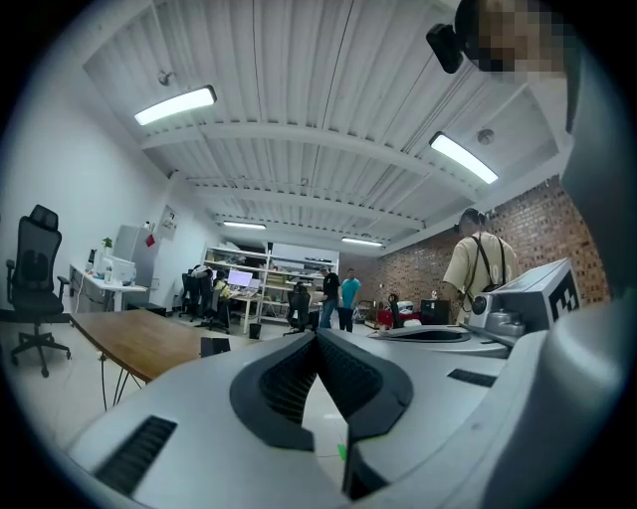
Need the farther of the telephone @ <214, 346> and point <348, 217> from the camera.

point <348, 217>

